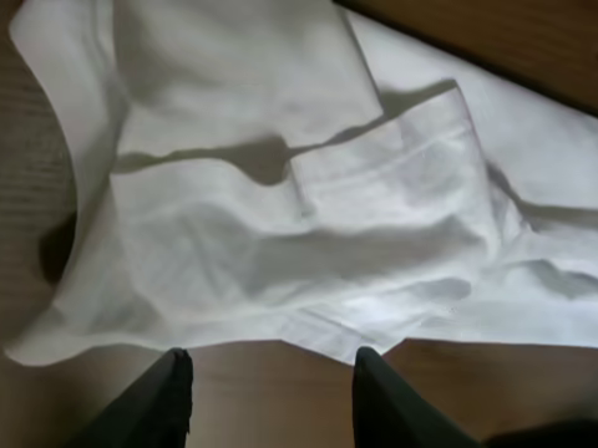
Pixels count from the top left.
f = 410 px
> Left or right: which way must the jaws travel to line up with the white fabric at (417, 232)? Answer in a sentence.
For alignment with the white fabric at (417, 232), the direction of travel is right.
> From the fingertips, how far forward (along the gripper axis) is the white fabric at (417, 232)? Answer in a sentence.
The forward offset of the white fabric at (417, 232) from the gripper's fingertips along the gripper's axis is 10.3 cm.
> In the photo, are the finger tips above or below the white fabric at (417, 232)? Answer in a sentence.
In the photo, the finger tips are below the white fabric at (417, 232).
